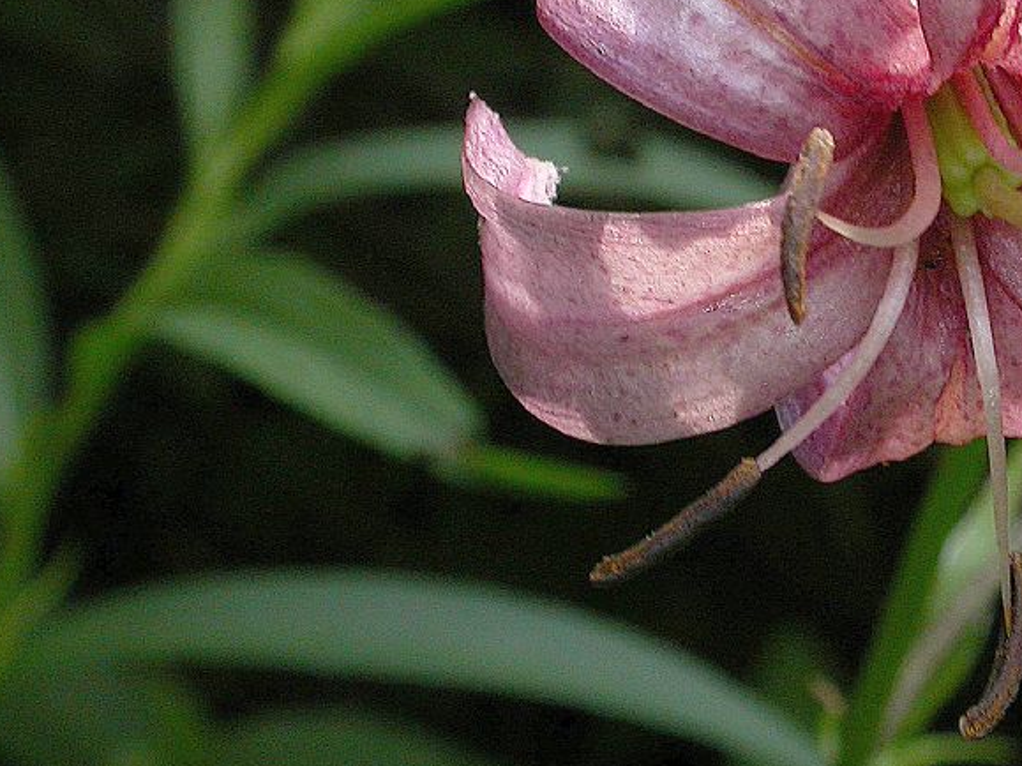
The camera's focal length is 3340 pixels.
larger camera distance the lilium martagon flower at pixel <948, 90> or the green leaf at pixel <433, 652>: The green leaf.
distance from camera to the stamen at pixel <1001, 496>: 14 centimeters.
